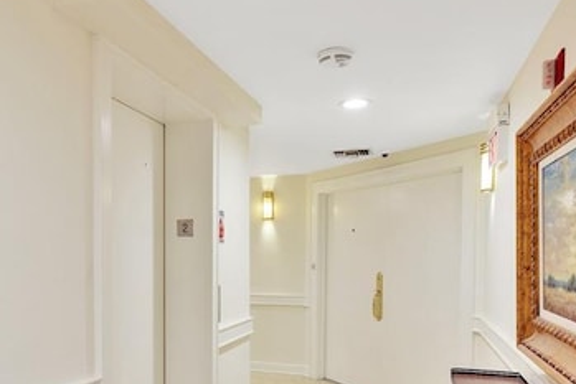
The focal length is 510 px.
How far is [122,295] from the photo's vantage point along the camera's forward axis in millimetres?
2483

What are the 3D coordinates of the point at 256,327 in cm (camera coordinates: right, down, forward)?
(-36, 154, 566)

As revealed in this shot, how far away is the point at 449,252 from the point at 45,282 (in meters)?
3.36

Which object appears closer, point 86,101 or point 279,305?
point 86,101

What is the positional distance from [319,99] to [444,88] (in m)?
0.65

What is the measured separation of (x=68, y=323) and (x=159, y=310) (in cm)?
129

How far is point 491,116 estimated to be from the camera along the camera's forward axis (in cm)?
343

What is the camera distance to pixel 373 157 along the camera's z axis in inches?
189

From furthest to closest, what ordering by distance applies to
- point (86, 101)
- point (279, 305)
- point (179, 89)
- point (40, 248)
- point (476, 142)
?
point (279, 305), point (476, 142), point (179, 89), point (86, 101), point (40, 248)

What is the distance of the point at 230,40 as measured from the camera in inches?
85.6

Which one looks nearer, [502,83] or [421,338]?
[502,83]

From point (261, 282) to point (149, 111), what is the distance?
3350 millimetres

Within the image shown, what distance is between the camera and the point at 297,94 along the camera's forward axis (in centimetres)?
292

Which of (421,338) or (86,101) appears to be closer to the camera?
(86,101)

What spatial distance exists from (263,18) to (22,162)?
3.42ft

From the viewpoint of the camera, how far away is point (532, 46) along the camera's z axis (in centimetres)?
235

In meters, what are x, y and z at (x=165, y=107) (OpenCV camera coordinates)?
(-0.64, -0.43, 2.65)

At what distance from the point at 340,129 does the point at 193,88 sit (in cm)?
146

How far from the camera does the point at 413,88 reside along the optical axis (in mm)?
2865

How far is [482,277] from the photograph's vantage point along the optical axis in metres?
3.63

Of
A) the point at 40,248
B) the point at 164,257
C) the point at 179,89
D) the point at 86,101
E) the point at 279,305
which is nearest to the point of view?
the point at 40,248

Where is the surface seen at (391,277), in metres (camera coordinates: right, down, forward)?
(0.90, 0.78, 4.65)

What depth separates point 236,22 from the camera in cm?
201
